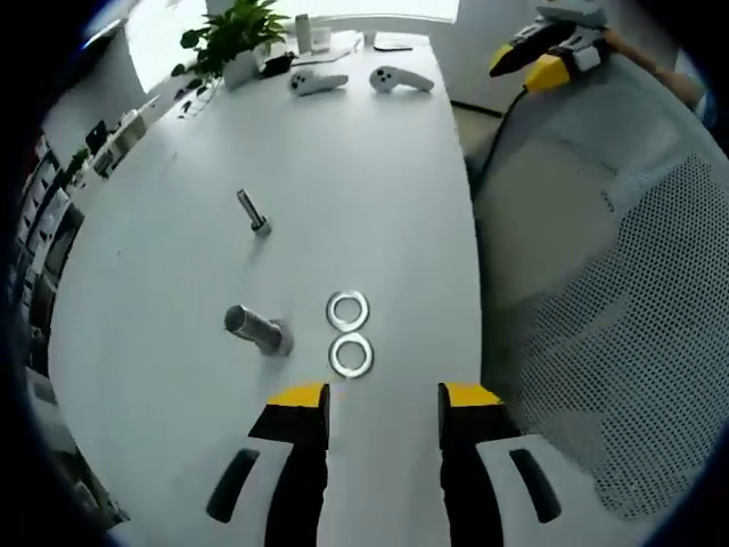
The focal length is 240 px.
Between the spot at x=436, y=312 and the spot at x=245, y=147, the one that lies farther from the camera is the spot at x=245, y=147.
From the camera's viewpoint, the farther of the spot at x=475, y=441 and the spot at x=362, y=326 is the spot at x=362, y=326.
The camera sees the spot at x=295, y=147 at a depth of 11.9 in.
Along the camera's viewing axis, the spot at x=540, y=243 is 6.9 in out.
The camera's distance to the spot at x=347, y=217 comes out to 9.5 in.
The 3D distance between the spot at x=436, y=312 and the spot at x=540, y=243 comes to 4.4 in.
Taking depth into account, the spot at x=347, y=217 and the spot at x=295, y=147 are 6.6 in apart.
